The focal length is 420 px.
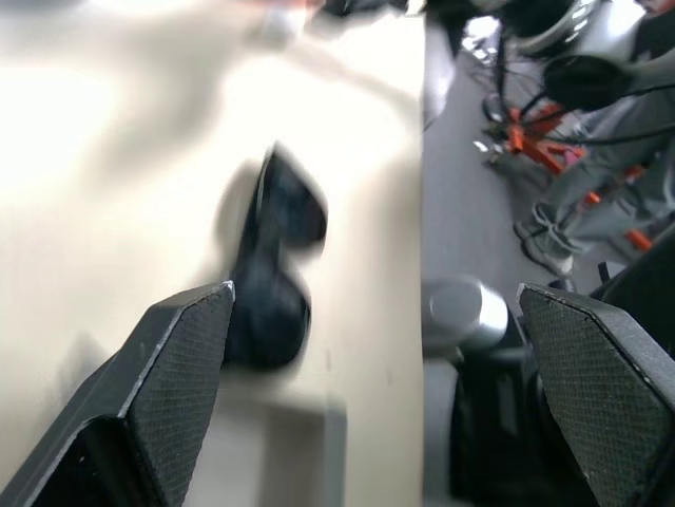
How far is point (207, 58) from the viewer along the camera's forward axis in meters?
0.320

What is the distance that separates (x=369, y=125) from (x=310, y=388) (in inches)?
9.44

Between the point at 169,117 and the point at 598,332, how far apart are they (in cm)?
27.9

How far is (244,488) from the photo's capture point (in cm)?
18.5

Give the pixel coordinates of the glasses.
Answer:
(271, 275)

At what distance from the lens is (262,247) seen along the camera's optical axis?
0.806 ft

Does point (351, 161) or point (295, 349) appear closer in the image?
point (295, 349)

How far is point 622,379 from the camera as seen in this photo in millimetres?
67

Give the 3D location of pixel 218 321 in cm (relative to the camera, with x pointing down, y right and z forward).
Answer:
(1.5, -2.8, 9.5)

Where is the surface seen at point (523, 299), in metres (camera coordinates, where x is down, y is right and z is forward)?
(0.011, 0.047, 0.106)

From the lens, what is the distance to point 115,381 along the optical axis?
61mm

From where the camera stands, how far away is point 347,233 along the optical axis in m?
0.294

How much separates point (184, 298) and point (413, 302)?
22.3 centimetres

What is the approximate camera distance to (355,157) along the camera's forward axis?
1.108 feet

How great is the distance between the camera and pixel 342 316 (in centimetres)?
25.8

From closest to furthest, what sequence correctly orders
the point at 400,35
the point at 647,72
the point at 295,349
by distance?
1. the point at 295,349
2. the point at 647,72
3. the point at 400,35

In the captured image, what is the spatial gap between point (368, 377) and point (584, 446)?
0.566ft

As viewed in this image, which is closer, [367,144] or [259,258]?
[259,258]
